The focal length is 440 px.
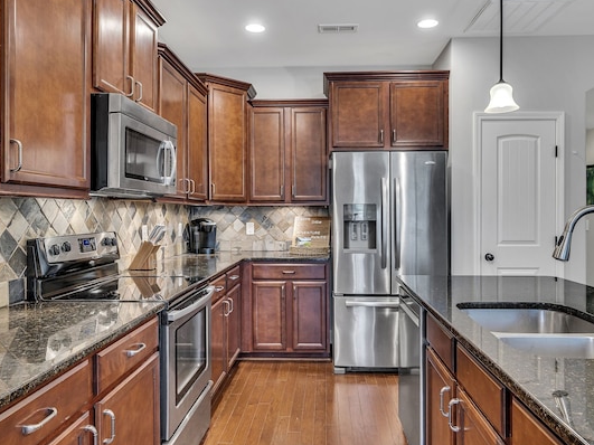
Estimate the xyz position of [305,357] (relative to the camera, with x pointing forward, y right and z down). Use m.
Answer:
(3.85, 0.08, 1.18)

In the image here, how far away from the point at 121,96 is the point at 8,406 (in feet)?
4.54

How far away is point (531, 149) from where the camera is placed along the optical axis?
3539 mm

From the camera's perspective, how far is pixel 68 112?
5.61ft

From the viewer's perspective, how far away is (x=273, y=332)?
381cm

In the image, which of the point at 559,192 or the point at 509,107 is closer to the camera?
the point at 509,107

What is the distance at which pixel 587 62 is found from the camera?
356 centimetres

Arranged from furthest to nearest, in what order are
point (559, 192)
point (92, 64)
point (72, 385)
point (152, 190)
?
point (559, 192), point (152, 190), point (92, 64), point (72, 385)

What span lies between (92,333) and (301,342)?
2580 millimetres

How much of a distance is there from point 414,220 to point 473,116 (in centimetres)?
98

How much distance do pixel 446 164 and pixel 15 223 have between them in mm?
2998

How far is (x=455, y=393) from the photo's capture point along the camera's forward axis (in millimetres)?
1505

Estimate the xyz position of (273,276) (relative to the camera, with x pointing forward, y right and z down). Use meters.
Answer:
(3.78, -0.20, 0.47)

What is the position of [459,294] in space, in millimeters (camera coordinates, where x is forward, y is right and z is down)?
(1960, 727, 324)

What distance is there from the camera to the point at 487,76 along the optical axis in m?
3.57

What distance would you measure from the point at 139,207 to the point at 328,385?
75.6 inches

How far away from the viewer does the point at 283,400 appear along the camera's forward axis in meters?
3.03

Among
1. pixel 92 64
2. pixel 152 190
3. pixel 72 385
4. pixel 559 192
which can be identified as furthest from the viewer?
pixel 559 192

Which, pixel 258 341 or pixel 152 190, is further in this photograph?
pixel 258 341

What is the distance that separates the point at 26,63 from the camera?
4.77 ft

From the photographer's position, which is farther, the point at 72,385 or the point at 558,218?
the point at 558,218

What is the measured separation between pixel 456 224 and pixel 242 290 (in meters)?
1.87

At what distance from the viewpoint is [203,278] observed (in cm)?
250
